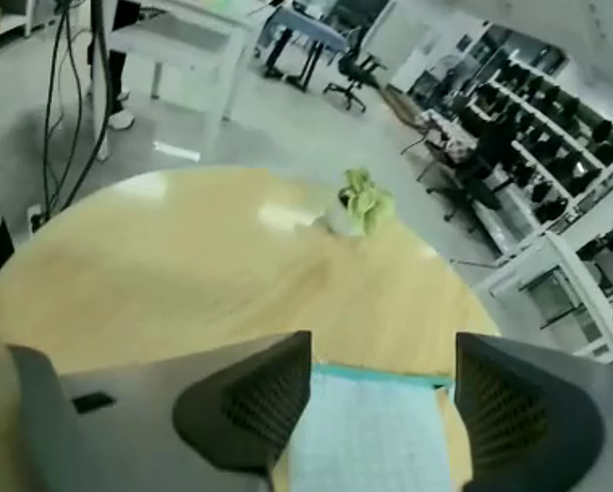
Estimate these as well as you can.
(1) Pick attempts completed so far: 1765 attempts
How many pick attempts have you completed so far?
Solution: 1765 attempts
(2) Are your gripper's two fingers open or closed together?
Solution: The two fingers are open, with a gap between them.
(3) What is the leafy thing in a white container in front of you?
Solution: It is a small potted plant.
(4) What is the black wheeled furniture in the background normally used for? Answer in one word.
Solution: Sitting
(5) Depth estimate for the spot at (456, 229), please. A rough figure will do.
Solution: 2.2 m
